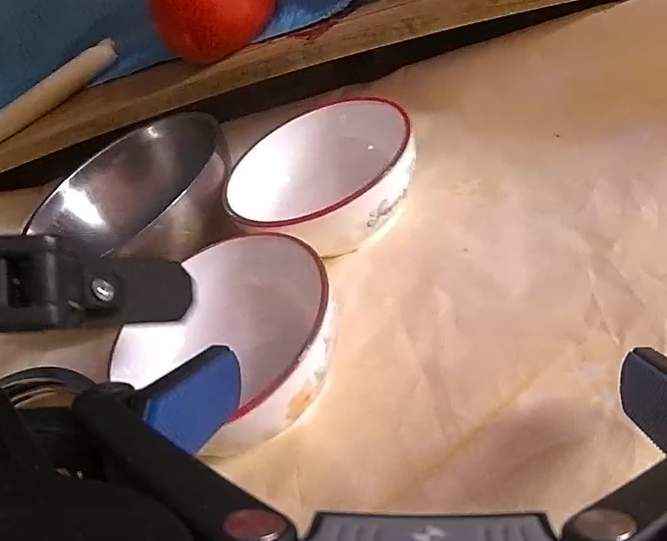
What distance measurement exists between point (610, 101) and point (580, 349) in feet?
0.430

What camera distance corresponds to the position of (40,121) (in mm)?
387

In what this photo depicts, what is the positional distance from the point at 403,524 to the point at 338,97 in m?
0.300

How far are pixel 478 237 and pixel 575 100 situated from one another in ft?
0.284

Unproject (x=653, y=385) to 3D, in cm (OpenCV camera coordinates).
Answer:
(6.2, 2.4, 10.4)

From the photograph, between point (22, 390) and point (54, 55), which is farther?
point (54, 55)

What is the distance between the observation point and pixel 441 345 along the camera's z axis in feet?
0.657

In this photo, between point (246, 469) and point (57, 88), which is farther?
point (57, 88)

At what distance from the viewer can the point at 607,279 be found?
188 millimetres

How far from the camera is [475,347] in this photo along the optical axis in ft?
0.634

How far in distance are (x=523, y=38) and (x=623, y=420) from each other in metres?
0.189

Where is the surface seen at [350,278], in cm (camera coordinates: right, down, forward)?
(0.7, 0.3, 24.5)

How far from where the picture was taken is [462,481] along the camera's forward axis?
161 millimetres

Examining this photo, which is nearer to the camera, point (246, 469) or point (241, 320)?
point (246, 469)

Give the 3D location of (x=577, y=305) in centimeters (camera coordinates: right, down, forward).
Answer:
(8.0, 1.3, 18.6)

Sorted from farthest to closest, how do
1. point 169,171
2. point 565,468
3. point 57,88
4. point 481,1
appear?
point 57,88 → point 169,171 → point 481,1 → point 565,468

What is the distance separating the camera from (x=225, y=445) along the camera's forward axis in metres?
0.188

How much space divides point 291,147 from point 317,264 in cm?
10.1

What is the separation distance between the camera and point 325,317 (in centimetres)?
18.3

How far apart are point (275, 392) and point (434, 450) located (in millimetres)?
50

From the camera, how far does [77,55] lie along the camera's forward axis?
39.5 centimetres

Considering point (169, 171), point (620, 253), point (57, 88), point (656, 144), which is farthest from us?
point (57, 88)

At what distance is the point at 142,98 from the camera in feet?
1.054
